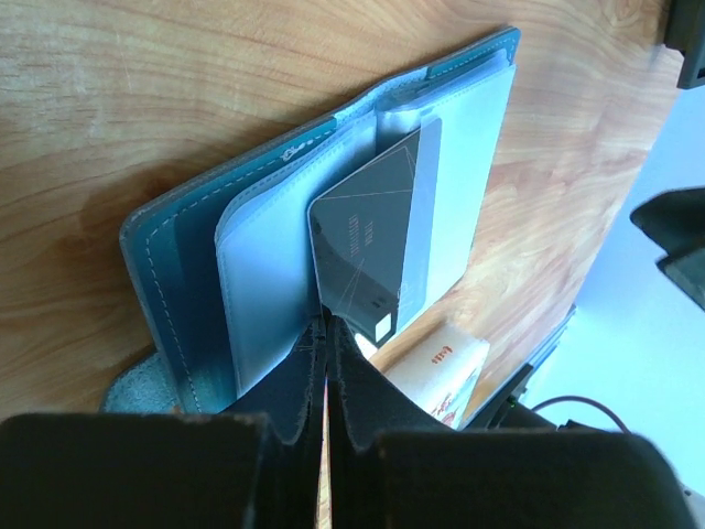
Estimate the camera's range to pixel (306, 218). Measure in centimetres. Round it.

12 cm.

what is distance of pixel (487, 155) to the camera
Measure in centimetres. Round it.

18 cm.

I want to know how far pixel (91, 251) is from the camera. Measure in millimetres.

88 mm.

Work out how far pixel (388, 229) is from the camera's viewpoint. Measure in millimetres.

147 mm.

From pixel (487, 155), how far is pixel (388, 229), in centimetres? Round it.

6 cm.

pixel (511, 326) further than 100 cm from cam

No.

